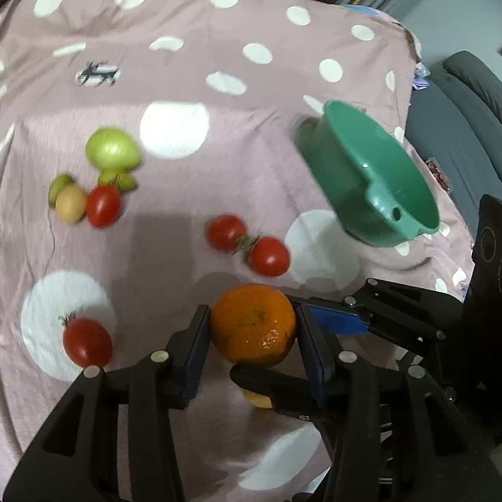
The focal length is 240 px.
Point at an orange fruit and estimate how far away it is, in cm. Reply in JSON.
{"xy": [252, 317], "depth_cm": 10.0}
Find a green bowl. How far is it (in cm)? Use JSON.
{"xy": [381, 199], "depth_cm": 17.8}
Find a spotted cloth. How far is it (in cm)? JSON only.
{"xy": [214, 84], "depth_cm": 28.4}
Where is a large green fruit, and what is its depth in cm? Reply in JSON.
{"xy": [111, 148], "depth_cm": 14.2}
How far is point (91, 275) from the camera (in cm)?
12.6
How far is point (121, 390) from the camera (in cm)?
6.2
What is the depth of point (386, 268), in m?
0.242
